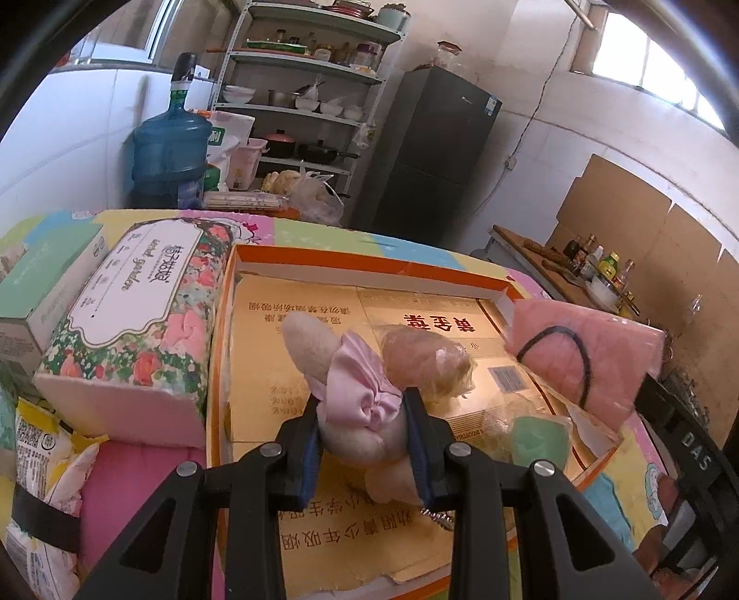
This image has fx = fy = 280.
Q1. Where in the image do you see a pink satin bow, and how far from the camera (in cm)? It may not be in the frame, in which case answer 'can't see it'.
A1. (355, 396), 9.7 cm

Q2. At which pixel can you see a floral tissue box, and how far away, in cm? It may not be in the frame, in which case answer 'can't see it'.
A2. (134, 319), 8.5 cm

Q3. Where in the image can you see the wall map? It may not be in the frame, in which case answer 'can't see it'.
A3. can't see it

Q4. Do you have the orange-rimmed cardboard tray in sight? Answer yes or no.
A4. yes

